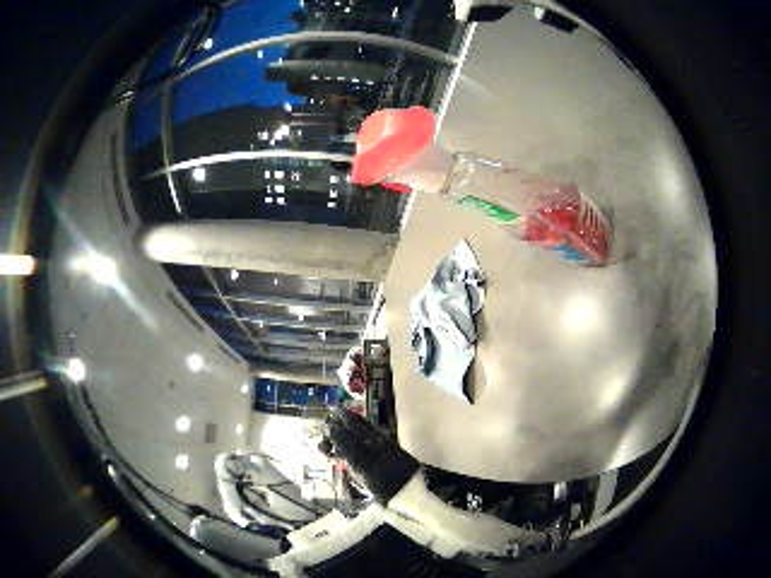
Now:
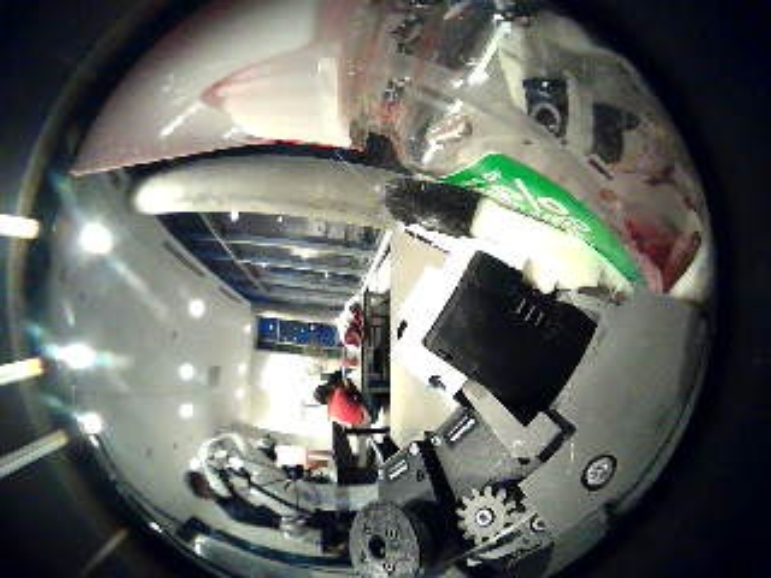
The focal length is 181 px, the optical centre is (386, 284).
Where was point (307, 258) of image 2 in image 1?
[304, 317]
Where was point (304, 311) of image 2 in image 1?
[302, 372]
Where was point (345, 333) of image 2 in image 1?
[348, 382]
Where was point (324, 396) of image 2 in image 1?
[328, 448]
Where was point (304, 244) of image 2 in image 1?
[302, 302]
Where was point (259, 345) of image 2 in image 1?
[256, 406]
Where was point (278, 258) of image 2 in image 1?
[276, 317]
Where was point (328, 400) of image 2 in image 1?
[333, 450]
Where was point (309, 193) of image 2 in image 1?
[308, 253]
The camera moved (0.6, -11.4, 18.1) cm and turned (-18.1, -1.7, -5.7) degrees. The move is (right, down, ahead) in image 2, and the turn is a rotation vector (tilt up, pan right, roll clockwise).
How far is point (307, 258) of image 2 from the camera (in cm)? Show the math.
Match in image 1: (304, 317)
Lens distortion: small
Without the rotation = (304, 317) rotated by (18.1, 1.7, 5.7) degrees = (310, 251)
Disparity in y = 251 - 258 = -7 px, too small to triangulate
Depth by eye ~ 409.7 cm
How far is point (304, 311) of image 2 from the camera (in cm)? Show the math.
Match in image 1: (302, 372)
Lens distortion: too large to triangulate
Depth by eye ~ 567.9 cm
